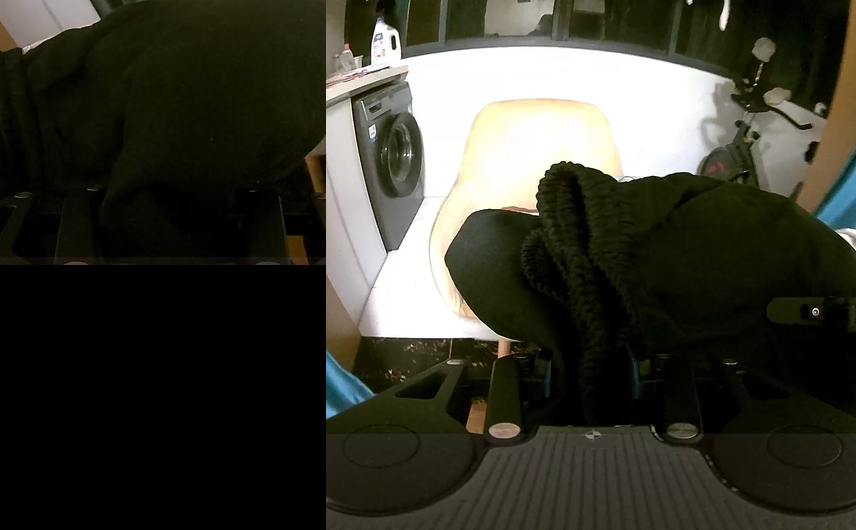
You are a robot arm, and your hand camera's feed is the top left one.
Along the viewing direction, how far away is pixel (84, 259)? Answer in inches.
2.6 inches
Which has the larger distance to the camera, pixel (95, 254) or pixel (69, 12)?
pixel (69, 12)
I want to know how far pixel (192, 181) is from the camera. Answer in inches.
3.4 inches
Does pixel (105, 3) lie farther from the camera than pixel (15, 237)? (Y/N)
Y
